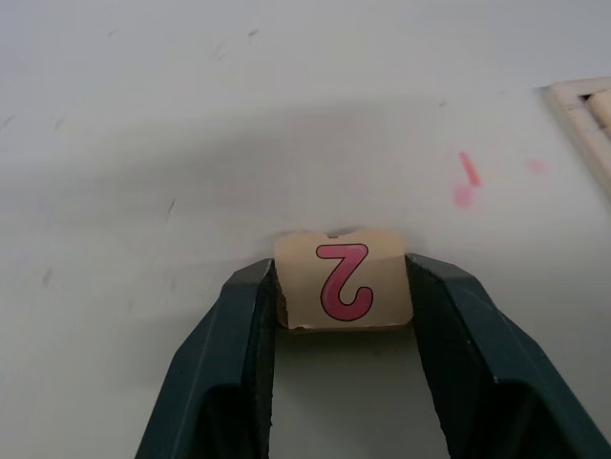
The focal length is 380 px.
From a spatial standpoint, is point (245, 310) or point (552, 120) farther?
point (552, 120)

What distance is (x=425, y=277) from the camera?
0.083 meters

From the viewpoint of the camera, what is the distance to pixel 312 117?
0.451 feet

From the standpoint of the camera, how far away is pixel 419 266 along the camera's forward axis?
8.6cm

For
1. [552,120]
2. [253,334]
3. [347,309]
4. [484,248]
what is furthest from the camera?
[552,120]

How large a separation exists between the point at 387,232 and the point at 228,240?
4.7 cm

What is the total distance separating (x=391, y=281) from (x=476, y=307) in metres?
0.027

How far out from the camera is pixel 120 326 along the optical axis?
0.334 feet

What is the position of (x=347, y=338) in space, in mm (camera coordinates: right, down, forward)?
(11, 29, 100)

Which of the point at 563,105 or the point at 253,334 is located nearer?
the point at 253,334

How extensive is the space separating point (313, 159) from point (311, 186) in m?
0.011

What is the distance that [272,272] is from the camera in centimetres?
9.2

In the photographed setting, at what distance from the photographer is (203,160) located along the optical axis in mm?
129

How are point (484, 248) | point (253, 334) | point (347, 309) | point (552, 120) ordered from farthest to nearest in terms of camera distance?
1. point (552, 120)
2. point (484, 248)
3. point (347, 309)
4. point (253, 334)

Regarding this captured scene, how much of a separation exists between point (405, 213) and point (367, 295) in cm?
3.7

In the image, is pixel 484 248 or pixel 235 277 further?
pixel 484 248

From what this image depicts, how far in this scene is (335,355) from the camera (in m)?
0.098

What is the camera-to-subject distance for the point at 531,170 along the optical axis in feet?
0.414

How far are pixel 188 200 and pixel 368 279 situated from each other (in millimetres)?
64

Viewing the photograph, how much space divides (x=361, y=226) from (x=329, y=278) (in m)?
0.028

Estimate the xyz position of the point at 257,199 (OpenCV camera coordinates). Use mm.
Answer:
(-16, -9, 121)

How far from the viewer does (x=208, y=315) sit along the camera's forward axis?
0.071 metres

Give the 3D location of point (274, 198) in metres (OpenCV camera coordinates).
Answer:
(-0.010, -0.010, 0.121)
